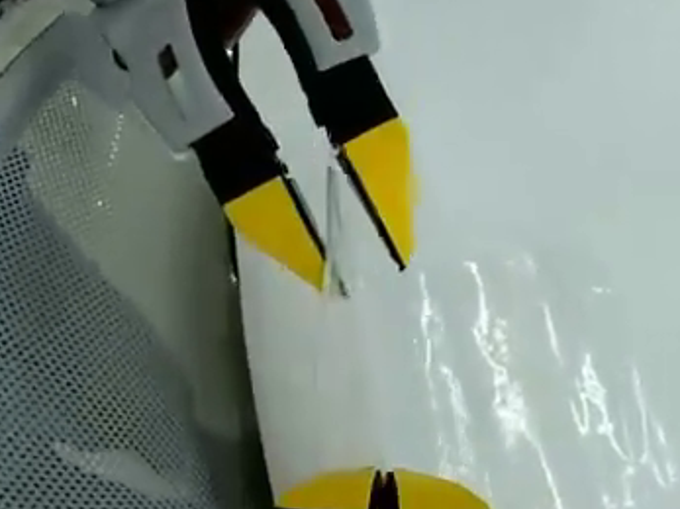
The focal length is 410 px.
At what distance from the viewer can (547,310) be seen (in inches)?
8.71

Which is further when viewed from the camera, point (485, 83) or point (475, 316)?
point (485, 83)

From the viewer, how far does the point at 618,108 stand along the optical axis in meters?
0.33

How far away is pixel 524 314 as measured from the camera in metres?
0.22

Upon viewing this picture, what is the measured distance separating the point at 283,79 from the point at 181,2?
0.25 m

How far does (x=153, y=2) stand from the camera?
0.330ft

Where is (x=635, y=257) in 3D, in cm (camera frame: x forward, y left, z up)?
(23.7, -20.7, 0.0)

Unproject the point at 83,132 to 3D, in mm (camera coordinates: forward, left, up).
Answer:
(207, 156, 74)

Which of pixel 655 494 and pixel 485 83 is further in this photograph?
pixel 485 83

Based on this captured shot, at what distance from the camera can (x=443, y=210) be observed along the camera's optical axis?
0.857 ft

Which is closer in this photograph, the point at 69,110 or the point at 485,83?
the point at 69,110

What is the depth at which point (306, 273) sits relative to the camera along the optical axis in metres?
0.14

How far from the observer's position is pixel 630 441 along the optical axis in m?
0.17

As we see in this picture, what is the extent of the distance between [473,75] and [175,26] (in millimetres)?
309

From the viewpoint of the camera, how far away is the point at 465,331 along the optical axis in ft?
0.71

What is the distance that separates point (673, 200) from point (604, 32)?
31.4cm

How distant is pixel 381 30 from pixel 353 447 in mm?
390

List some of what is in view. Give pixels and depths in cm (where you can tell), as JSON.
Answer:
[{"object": "chair", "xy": [44, 355]}, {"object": "table", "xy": [635, 118], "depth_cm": 31.9}]
